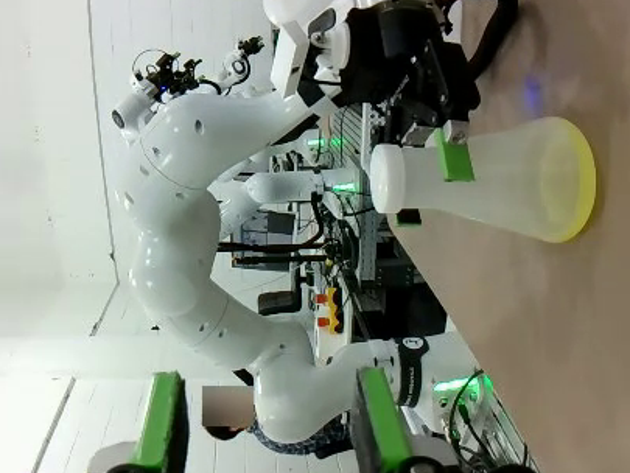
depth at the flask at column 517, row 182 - 0.375 metres
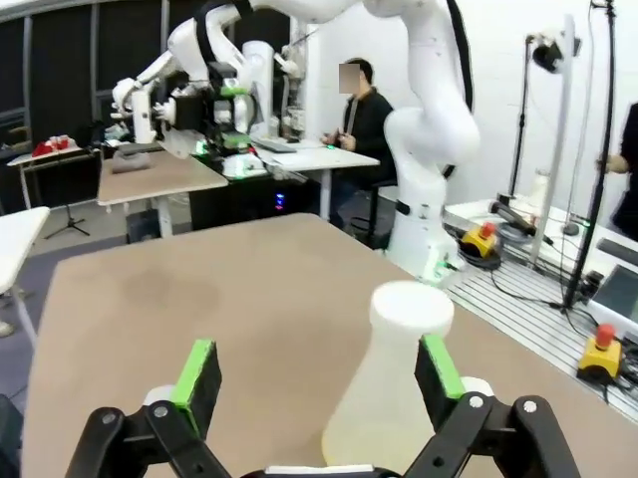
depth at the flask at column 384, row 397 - 0.217 metres
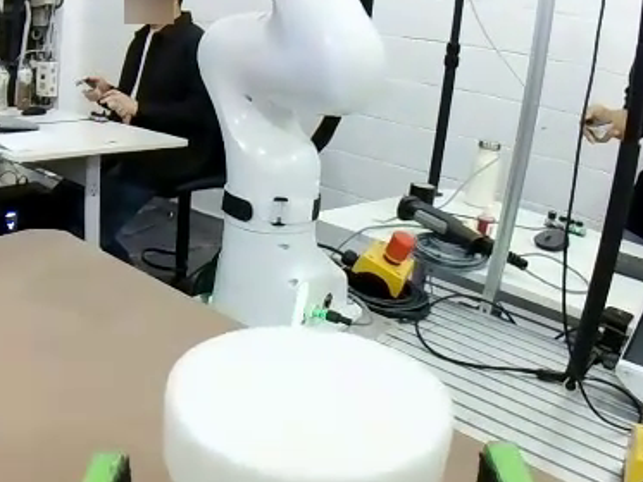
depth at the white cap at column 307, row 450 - 0.090 metres
